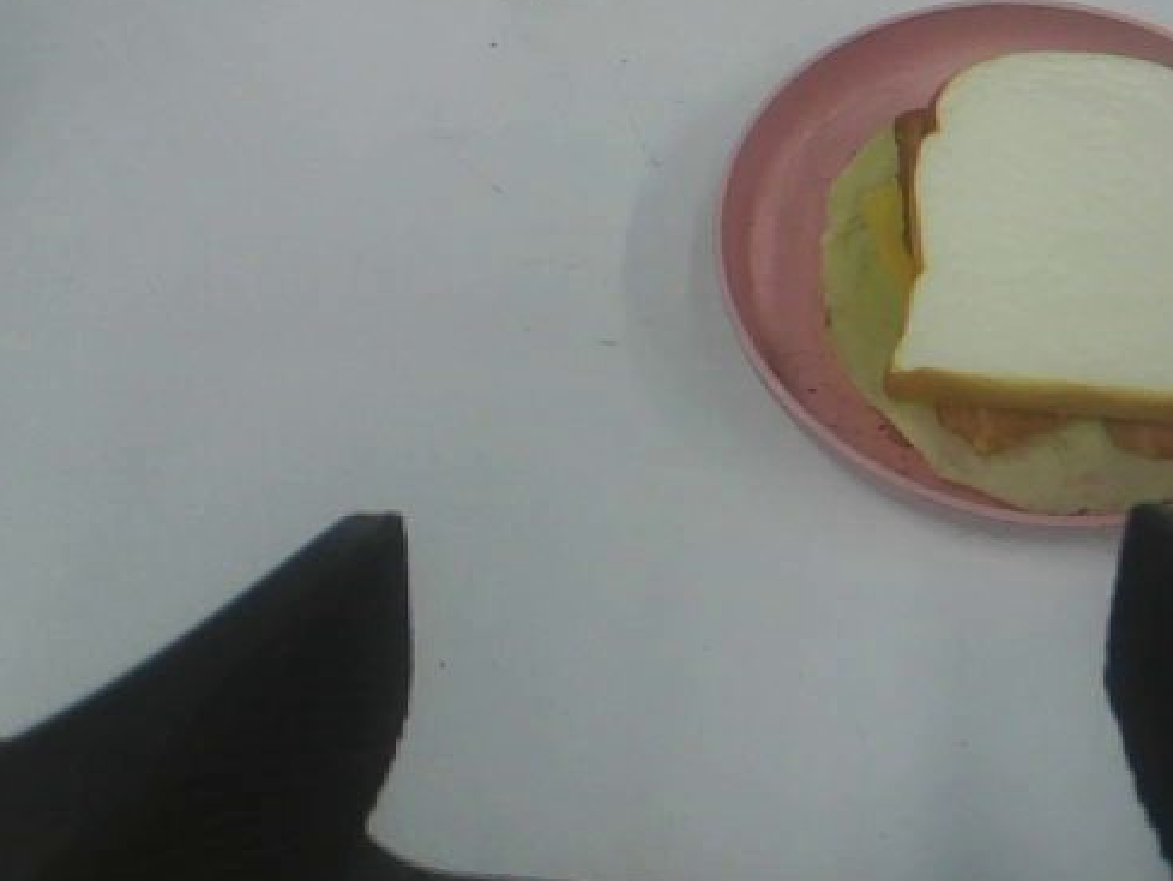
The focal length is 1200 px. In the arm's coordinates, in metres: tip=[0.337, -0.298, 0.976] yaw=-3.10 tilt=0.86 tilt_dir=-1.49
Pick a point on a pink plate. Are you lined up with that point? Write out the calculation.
Pink plate: at (783, 198)
Where the gripper would land if lowered straight down: (777, 814)
Error right in the image ≈ 0.006 m
Error up in the image ≈ 0.206 m
Image right, in the arm's axes = (cos(yaw), sin(yaw)) = (cos(-3.10), sin(-3.10)) = (-0.999, -0.042)
Image up, in the arm's axes = (-sin(yaw), cos(yaw)) = (0.042, -0.999)
Move = error right × image right + error up × image up = 0.006 × (-0.999, -0.042) + 0.206 × (0.042, -0.999) = (0.003, -0.206) m
New position = tip + move = (0.337, -0.298) + (0.003, -0.206) = (0.340, -0.504) m
Distance to move = √(0.003² + (-0.206)²) = 0.206 m
Lined up (within 0.02 m)? 0.206 ≥ 0.02, so no
